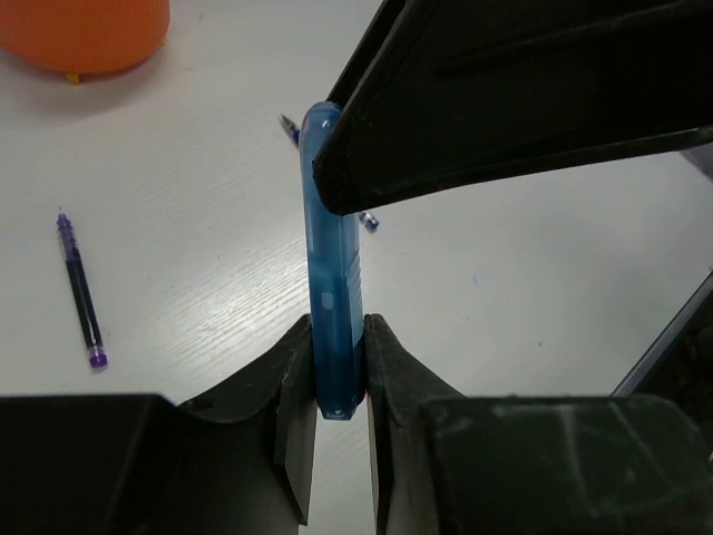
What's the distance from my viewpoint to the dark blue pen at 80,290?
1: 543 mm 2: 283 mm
2

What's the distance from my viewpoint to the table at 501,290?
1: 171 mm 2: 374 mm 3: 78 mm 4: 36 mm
2

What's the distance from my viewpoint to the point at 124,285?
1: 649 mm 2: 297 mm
2

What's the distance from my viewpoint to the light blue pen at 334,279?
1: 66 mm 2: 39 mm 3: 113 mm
3

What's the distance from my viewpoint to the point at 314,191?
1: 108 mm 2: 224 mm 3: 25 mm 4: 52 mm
1

